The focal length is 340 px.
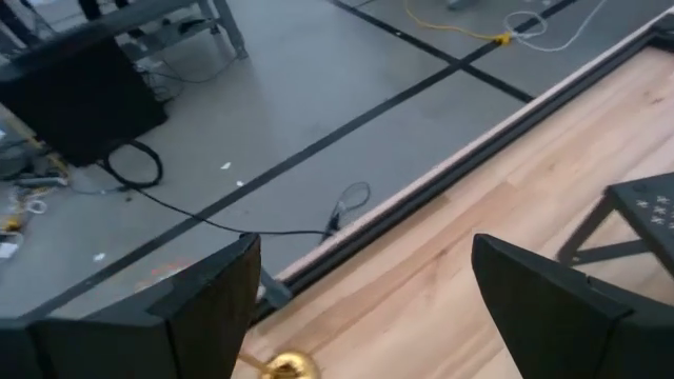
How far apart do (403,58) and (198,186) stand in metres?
1.50

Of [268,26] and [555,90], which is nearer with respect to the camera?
[555,90]

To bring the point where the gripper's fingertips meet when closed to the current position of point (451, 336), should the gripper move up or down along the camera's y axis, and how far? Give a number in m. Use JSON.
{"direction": "down", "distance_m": 0.133}

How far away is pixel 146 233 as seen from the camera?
1.64 metres

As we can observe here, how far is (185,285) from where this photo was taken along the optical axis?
0.230ft

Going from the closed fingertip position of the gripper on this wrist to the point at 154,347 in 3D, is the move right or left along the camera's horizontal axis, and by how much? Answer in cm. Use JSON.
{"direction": "left", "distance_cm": 4.0}

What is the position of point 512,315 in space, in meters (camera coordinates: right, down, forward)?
(0.044, 0.031, 0.086)

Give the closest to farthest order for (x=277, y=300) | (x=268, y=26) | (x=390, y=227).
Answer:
1. (x=277, y=300)
2. (x=390, y=227)
3. (x=268, y=26)

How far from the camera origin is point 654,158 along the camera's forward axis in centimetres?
45.4

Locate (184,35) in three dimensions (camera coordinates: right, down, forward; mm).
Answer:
(-1146, -1163, 2498)

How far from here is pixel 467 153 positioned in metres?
0.49

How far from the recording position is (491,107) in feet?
5.91

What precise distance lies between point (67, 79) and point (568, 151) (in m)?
2.21

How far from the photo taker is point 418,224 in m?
0.45

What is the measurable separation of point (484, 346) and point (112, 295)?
1.61m

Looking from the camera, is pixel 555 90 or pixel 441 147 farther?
pixel 441 147

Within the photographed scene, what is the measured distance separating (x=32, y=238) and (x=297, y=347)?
2060 mm

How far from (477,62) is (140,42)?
7.552 ft

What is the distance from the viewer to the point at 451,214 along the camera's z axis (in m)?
0.45

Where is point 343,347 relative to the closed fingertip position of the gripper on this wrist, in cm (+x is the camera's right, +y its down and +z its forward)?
(-0.6, 15.0, 26.0)

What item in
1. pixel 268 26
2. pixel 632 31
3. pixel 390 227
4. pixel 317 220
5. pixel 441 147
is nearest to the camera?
pixel 390 227

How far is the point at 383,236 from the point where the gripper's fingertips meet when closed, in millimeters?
343

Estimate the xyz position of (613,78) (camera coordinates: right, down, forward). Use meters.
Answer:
(0.454, -0.190, 0.559)

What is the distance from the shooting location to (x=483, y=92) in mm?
1888

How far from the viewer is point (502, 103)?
1.81 m

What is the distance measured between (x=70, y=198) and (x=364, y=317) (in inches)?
84.46

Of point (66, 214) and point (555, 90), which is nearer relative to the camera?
point (555, 90)
